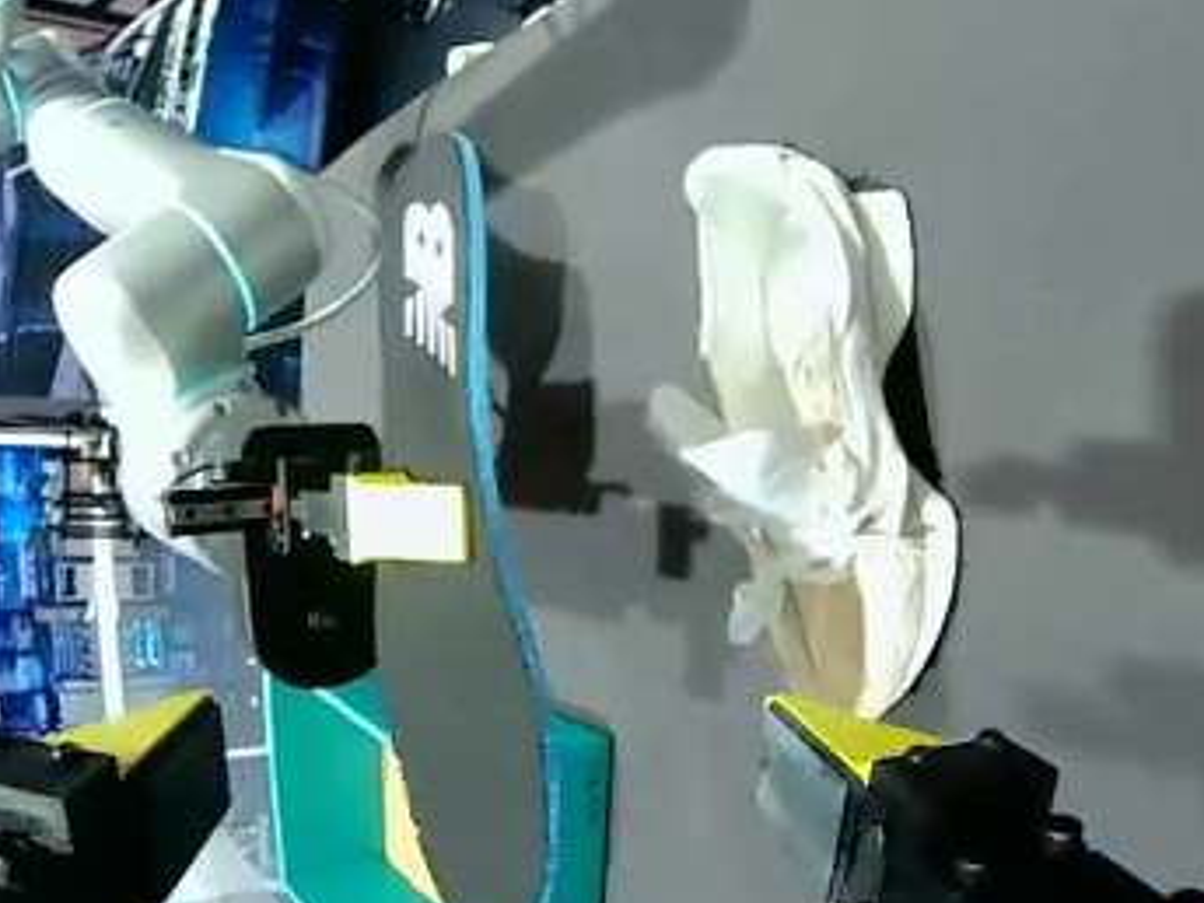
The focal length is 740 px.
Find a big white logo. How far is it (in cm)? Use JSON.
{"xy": [428, 232], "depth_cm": 22.3}
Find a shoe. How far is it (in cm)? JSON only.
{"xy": [803, 470], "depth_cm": 27.2}
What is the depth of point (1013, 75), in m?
0.290
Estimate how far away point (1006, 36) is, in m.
0.289
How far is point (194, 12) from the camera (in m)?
2.158
